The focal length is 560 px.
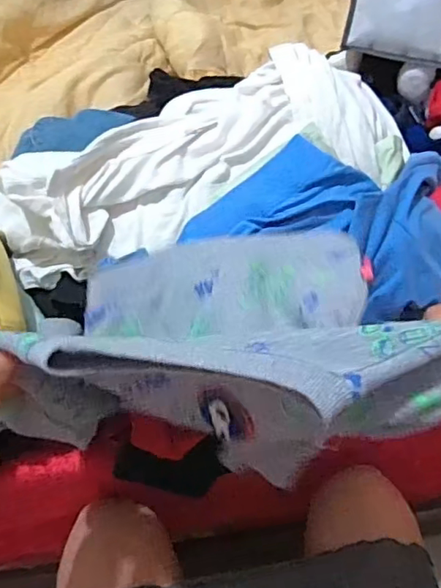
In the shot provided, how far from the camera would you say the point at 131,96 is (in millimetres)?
1012

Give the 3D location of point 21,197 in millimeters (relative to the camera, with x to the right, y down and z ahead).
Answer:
(-197, -96, 557)

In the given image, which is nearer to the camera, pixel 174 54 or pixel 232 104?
pixel 232 104

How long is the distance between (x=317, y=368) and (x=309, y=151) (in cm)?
33.2

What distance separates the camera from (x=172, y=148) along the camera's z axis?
59.0 centimetres

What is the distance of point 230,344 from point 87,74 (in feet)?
2.595

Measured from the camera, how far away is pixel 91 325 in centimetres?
53.5

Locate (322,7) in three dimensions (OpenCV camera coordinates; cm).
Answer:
(23.5, -66.1, 127.9)

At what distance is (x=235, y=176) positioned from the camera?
596mm

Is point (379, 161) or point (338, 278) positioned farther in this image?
point (379, 161)

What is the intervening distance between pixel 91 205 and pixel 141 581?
1.205 feet

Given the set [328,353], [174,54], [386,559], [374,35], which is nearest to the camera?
[328,353]

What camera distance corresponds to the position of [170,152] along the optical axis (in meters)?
0.589

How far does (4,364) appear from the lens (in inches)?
13.33

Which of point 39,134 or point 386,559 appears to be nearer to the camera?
point 386,559

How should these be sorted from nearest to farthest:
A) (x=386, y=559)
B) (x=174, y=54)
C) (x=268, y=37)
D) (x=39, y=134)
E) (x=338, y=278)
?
(x=338, y=278) → (x=386, y=559) → (x=39, y=134) → (x=174, y=54) → (x=268, y=37)

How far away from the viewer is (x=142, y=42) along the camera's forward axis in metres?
1.077

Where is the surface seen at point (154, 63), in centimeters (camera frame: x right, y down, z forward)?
(-12.8, -44.9, 108.3)

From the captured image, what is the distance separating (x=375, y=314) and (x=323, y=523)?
224 millimetres

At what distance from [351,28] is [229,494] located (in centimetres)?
72.4

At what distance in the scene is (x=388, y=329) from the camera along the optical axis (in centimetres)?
30.4

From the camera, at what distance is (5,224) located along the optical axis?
2.020ft

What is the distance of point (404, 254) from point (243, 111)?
0.753 feet
